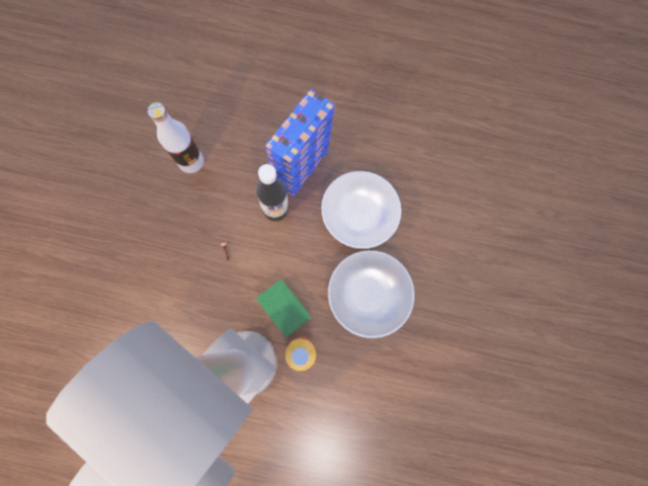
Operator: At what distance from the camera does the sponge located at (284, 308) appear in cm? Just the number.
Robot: 85.9
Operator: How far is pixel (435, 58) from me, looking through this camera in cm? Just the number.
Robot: 104.6
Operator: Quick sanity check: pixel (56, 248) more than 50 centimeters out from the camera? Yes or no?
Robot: Yes
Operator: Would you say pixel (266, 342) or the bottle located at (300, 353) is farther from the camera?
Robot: pixel (266, 342)
